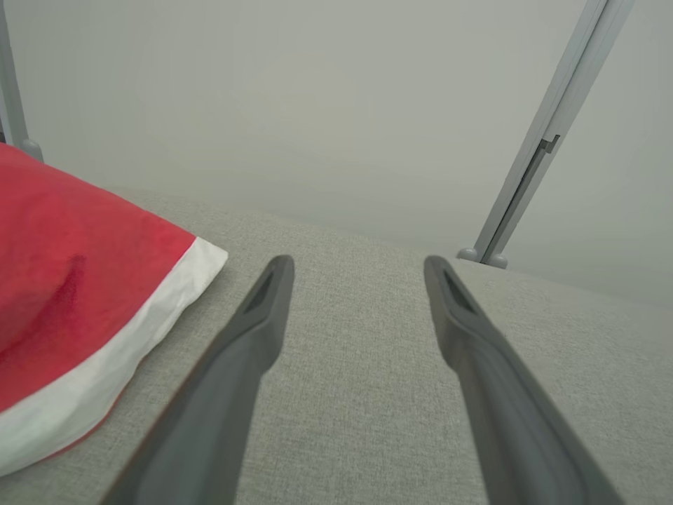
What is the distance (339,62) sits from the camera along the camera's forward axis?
57.4 cm

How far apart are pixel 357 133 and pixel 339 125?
3.5 cm

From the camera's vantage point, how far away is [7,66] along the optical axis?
688mm

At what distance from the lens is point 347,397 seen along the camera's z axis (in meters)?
0.23

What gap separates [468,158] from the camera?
0.62 meters

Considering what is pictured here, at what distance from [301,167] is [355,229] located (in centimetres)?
17.0

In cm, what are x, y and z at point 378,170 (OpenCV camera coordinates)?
(8.2, -15.9, 66.1)

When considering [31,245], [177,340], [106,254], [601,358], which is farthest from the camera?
[601,358]

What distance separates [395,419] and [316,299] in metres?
0.12

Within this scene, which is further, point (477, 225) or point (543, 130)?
point (477, 225)

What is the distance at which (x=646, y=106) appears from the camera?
514 millimetres

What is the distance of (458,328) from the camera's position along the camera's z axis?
74 mm

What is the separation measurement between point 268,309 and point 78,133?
2.844 feet

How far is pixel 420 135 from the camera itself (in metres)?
0.61

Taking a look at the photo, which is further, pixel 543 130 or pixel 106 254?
pixel 543 130

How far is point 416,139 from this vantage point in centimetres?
61.7

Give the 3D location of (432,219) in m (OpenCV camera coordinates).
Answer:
(0.200, -0.067, 0.695)

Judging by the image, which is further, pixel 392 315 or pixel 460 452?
pixel 392 315

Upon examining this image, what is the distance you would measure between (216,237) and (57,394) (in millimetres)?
200

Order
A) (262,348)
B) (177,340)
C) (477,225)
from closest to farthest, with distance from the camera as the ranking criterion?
(262,348), (177,340), (477,225)

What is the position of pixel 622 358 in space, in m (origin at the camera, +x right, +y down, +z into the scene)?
(0.266, 0.100, 0.293)

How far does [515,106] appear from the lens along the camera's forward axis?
0.56m

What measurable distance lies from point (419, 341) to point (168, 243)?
201 millimetres
